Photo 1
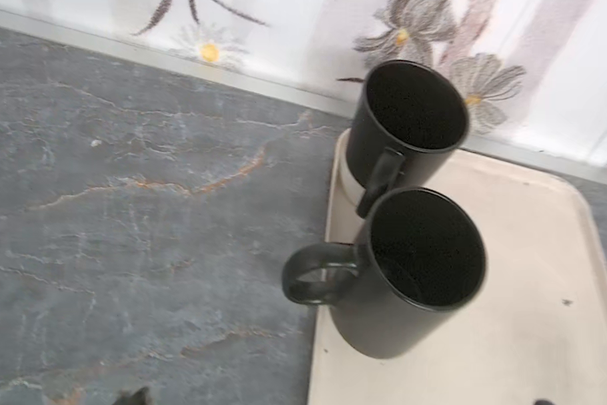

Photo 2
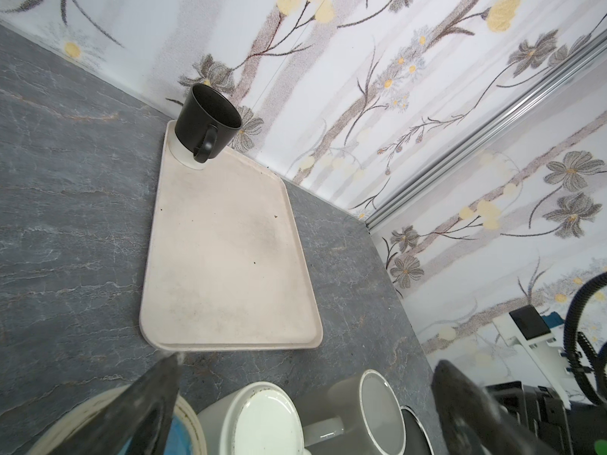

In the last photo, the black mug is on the left.
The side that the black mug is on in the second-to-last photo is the right.
